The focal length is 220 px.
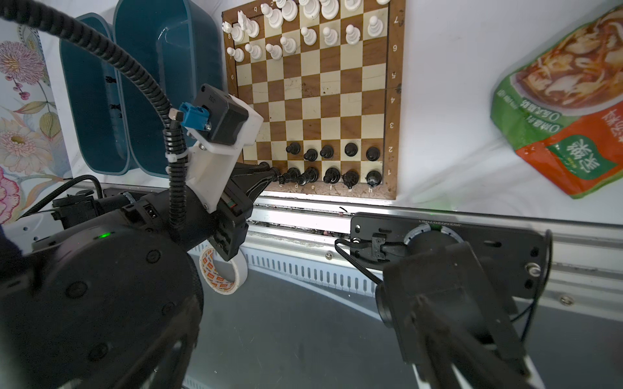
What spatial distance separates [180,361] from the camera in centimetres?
8.2

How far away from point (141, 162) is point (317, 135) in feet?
0.998

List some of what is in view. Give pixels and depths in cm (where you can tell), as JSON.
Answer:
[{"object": "tape roll", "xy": [222, 272], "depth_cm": 42.8}, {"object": "snack bag", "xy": [566, 111]}]

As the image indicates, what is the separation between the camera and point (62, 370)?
8.6cm

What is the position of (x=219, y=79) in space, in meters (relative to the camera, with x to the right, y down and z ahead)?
(-0.129, -0.150, 0.332)

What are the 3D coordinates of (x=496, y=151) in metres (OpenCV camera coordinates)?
(0.201, -0.032, 0.227)

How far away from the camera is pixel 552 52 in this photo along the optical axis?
19.1cm

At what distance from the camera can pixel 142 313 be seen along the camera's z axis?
0.346ft

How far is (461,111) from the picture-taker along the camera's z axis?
0.232m

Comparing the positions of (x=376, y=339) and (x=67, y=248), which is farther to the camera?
(x=376, y=339)

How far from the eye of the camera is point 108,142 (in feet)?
1.520

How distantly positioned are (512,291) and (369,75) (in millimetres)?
271

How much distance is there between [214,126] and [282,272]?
0.926ft

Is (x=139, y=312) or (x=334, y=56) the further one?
(x=334, y=56)

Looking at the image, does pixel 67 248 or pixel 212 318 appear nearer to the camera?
pixel 67 248

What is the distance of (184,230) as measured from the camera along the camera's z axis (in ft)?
0.600

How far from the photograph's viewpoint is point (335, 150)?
27.8cm

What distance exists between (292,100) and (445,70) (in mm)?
175
